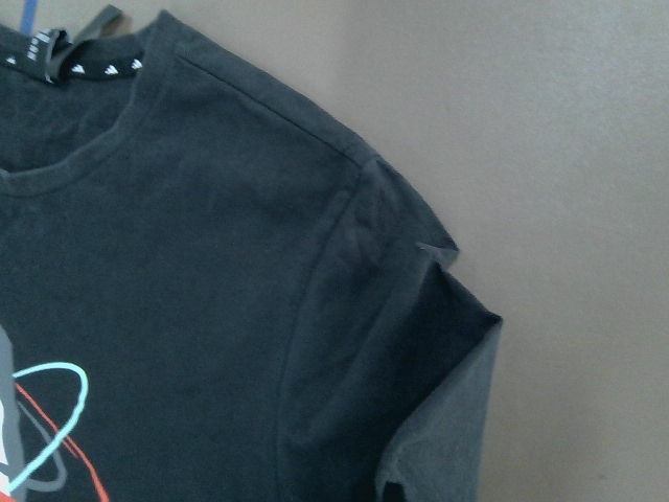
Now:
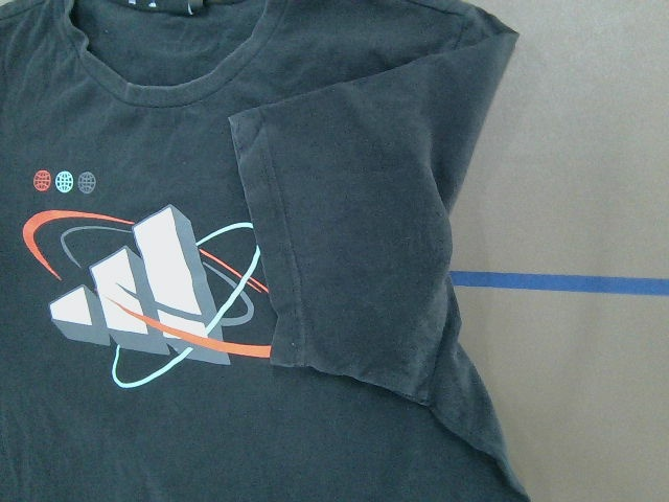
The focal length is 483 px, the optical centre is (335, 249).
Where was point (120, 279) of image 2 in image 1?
out of view
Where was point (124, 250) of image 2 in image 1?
out of view
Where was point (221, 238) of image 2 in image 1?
[41, 377]
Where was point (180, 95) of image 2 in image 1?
[20, 186]
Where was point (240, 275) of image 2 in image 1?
[57, 430]
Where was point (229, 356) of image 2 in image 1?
out of view
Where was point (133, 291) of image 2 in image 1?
out of view
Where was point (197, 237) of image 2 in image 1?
[15, 367]
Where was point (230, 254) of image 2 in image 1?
[49, 400]
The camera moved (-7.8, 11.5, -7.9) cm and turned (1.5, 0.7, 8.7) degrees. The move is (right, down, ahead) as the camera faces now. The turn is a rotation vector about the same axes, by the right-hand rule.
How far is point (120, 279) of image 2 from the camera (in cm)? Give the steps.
Same point in image 1: out of view, so can't triangulate
Estimated depth ≈ 38.1 cm
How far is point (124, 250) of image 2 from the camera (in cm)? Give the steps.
Same point in image 1: out of view, so can't triangulate
Estimated depth ≈ 38.1 cm
